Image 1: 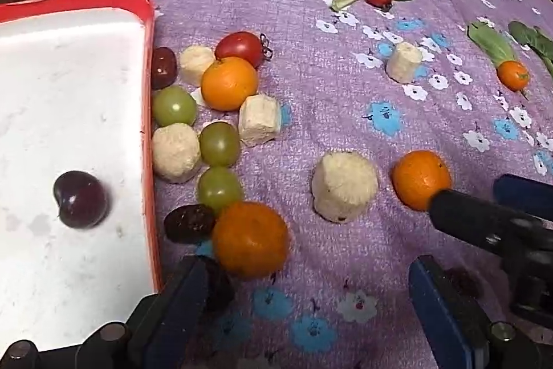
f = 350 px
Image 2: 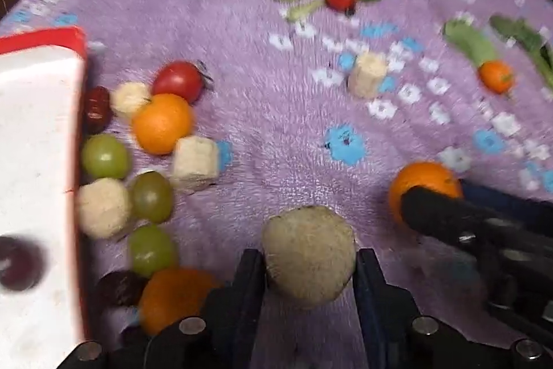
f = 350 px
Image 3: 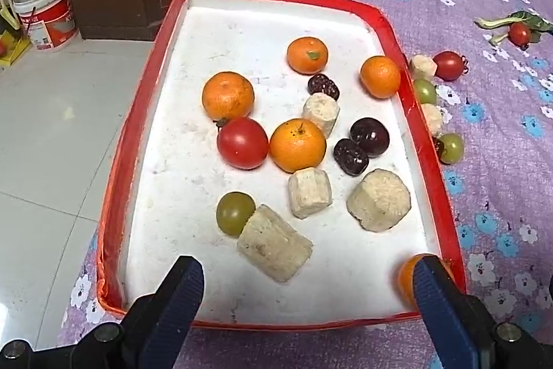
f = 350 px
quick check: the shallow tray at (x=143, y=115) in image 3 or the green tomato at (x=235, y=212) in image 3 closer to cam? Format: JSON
{"estimate": "green tomato"}

